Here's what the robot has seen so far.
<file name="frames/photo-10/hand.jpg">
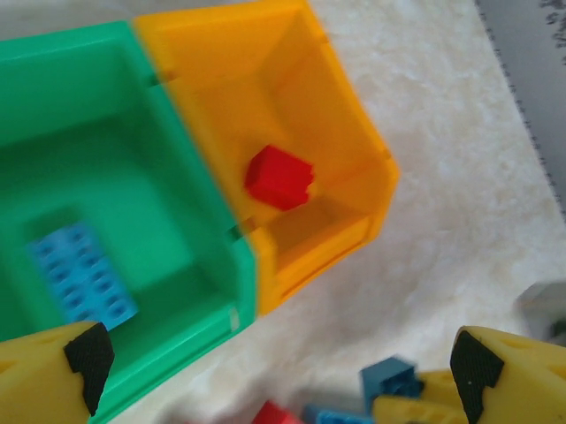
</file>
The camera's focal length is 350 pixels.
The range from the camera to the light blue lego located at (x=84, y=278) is 192 millimetres.
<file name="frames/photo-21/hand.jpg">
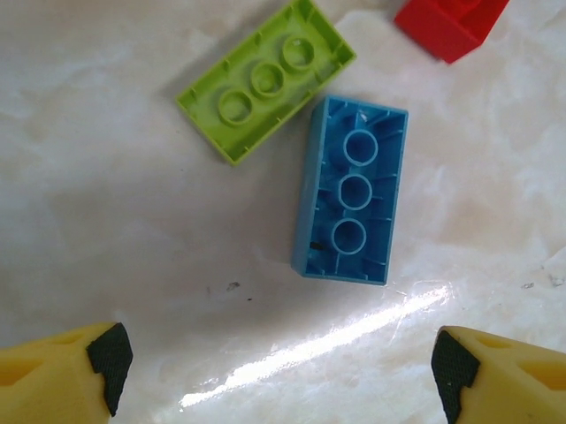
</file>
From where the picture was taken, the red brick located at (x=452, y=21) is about 129 millimetres away.
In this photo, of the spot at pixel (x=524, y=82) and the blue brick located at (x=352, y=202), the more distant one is the spot at pixel (x=524, y=82).
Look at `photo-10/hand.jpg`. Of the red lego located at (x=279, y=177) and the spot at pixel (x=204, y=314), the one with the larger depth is the red lego located at (x=279, y=177).
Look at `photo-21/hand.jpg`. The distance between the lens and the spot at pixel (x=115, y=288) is 131 millimetres.
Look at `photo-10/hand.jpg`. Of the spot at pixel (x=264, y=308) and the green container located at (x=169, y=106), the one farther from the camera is the spot at pixel (x=264, y=308).
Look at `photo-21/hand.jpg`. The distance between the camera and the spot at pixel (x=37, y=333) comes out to 127 millimetres.
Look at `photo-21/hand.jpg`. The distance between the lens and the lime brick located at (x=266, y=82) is 132 millimetres.
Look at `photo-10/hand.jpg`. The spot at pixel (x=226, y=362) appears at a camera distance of 240 millimetres.
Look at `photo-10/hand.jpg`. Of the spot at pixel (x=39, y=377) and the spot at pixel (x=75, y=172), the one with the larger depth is the spot at pixel (x=75, y=172).
